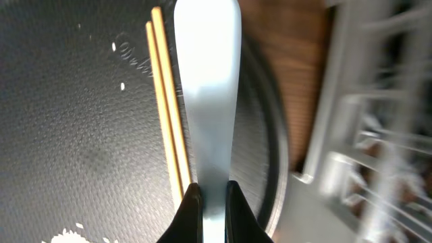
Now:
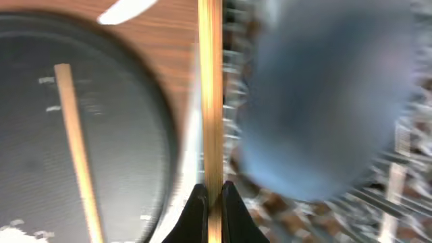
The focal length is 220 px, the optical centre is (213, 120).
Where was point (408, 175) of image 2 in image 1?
out of view
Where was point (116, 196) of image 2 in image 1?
hidden
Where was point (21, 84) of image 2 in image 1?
[78, 54]
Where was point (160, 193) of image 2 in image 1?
[254, 201]
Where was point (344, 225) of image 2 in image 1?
out of view
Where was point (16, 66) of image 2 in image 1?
[72, 29]
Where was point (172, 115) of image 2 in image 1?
[274, 100]
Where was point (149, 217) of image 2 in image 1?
hidden
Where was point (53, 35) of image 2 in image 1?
out of view
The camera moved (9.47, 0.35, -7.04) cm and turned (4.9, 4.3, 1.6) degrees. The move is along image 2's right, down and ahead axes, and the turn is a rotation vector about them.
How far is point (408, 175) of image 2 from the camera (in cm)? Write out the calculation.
In image 1: out of view, so can't triangulate
Estimated depth: about 28.7 cm
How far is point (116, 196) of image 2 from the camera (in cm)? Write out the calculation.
In image 1: hidden, so can't triangulate
Estimated depth: about 27.8 cm
